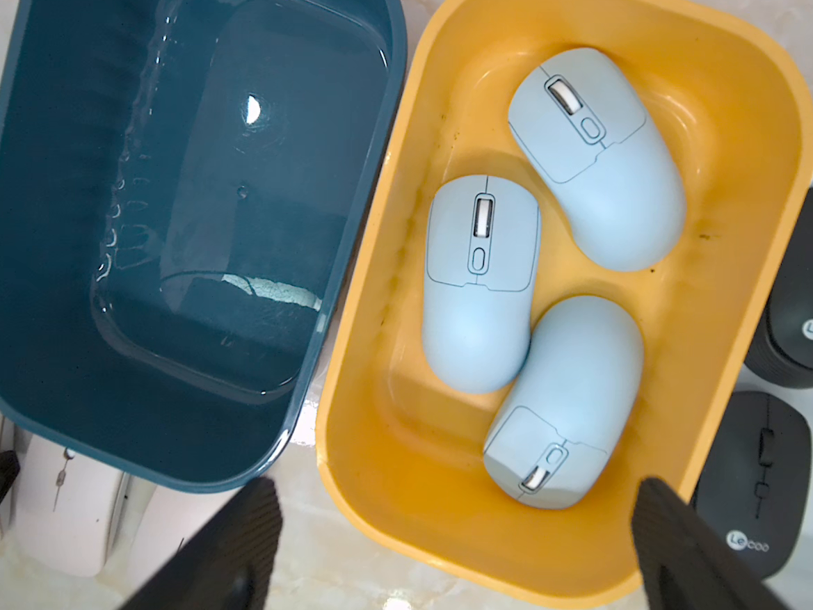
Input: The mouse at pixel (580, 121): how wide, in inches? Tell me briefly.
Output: Roughly 2.1 inches.
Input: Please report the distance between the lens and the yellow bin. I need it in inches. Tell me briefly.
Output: Its depth is about 8.3 inches.
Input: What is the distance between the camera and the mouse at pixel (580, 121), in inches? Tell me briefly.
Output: I'd say 8.5 inches.
